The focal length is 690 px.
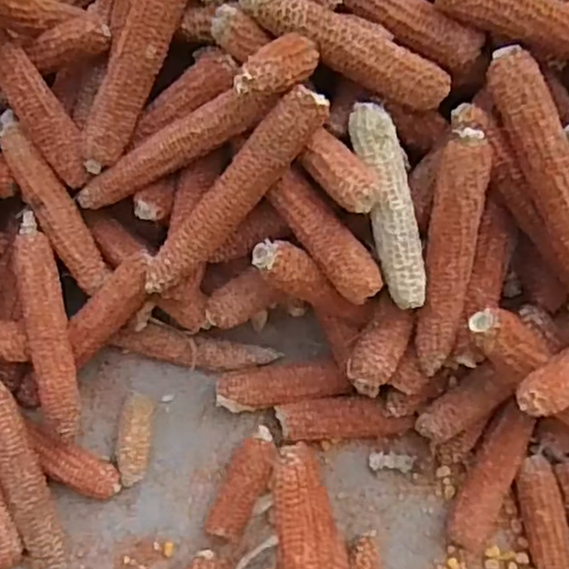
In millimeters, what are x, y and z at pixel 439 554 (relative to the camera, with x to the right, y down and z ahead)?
(119, 212, 564)

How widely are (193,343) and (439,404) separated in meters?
0.20

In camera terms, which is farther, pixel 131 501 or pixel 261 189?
pixel 131 501

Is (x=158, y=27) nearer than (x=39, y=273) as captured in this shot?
Yes

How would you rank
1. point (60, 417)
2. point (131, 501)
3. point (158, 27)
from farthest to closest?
point (131, 501), point (60, 417), point (158, 27)

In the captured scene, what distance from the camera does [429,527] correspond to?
0.57 metres

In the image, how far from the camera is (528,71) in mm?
461

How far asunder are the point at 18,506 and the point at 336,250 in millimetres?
304

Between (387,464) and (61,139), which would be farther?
(387,464)

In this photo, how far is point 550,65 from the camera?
504mm

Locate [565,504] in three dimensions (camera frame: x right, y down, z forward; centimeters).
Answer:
(21.3, 16.8, 56.1)

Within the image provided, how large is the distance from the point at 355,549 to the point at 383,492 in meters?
0.05

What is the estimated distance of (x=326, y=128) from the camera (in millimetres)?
492

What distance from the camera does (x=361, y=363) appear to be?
508 millimetres

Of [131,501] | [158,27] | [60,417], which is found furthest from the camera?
[131,501]

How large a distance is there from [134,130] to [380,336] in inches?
9.25

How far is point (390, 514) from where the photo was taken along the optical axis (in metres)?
0.57

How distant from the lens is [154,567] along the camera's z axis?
54.1cm

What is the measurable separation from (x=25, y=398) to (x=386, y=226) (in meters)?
0.33

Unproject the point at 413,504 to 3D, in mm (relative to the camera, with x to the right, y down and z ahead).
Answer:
(101, 176, 573)

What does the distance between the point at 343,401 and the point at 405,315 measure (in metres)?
0.10

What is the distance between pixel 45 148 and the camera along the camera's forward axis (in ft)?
1.65

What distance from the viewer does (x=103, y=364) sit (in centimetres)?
58.7
